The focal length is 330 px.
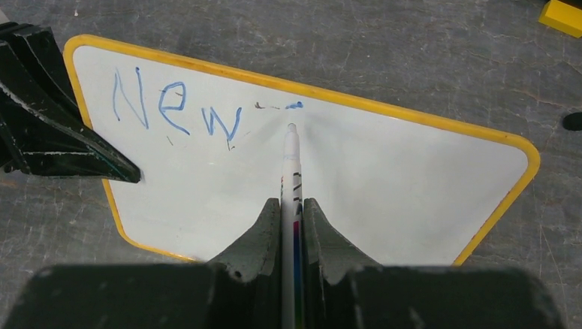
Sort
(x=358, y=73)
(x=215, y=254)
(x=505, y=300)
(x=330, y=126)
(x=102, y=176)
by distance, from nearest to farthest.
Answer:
(x=505, y=300)
(x=330, y=126)
(x=102, y=176)
(x=215, y=254)
(x=358, y=73)

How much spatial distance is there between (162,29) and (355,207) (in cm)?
32.8

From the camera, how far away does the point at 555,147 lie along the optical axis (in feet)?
1.151

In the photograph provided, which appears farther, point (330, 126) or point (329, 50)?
point (329, 50)

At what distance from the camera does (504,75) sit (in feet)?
1.210

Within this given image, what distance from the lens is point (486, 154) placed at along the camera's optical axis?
0.179 m

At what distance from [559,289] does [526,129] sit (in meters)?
0.171

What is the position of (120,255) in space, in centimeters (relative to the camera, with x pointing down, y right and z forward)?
(9.8, -18.2, 34.8)

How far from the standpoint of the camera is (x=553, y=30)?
377 mm

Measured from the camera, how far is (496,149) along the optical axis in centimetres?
17.6

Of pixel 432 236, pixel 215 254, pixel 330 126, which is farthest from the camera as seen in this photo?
pixel 215 254

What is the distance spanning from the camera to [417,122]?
0.182 m

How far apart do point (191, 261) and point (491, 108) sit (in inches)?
14.35

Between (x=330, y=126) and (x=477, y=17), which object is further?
(x=477, y=17)

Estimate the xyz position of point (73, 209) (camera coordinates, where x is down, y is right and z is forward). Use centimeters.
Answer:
(4.9, -23.9, 35.9)

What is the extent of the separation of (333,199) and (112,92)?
0.167m

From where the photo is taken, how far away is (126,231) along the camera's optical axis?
1.035 ft

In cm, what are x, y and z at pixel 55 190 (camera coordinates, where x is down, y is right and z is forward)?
(2.9, -26.3, 36.4)

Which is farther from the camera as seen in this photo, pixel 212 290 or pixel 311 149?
pixel 311 149

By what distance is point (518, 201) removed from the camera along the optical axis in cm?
34.2

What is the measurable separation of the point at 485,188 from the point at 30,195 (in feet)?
1.454

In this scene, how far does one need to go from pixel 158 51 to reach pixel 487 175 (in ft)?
0.682

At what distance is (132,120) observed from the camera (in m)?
0.229
